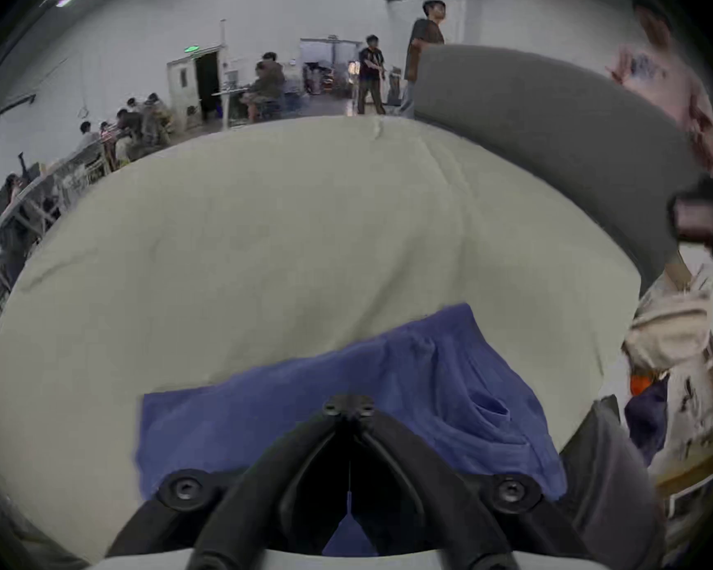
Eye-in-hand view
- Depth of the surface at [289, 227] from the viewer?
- Roughly 11.7 in
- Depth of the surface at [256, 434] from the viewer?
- Roughly 5.0 in
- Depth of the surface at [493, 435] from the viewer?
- Roughly 5.1 in
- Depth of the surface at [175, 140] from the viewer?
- Roughly 126.2 in
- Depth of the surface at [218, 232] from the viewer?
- Roughly 11.4 in
